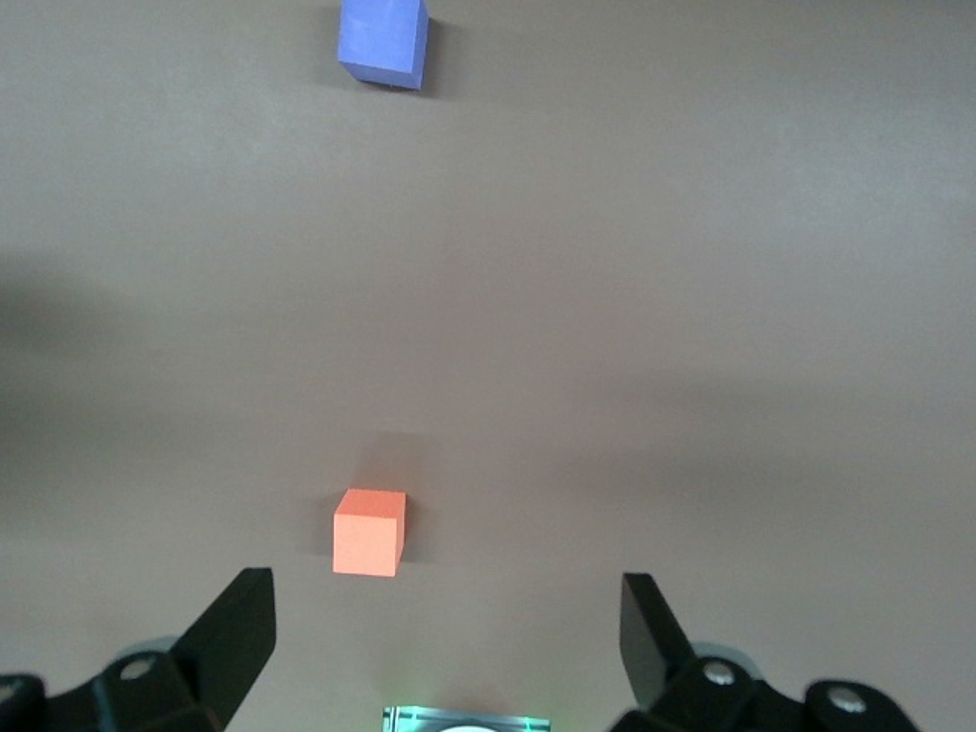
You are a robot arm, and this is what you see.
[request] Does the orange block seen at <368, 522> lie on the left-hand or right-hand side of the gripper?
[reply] left
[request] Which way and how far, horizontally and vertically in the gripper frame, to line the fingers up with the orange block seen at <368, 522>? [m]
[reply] left 0.104 metres; down 0.133 metres
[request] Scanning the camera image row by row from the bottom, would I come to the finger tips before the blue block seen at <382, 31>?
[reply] yes
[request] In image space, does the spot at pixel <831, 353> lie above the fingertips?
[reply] yes
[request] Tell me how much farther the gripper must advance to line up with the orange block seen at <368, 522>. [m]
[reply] 0.388 metres
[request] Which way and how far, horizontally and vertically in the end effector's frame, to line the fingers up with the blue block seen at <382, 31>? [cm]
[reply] left 7.1 centimetres; up 28.6 centimetres
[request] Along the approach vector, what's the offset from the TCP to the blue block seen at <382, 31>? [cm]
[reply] 32.6 centimetres
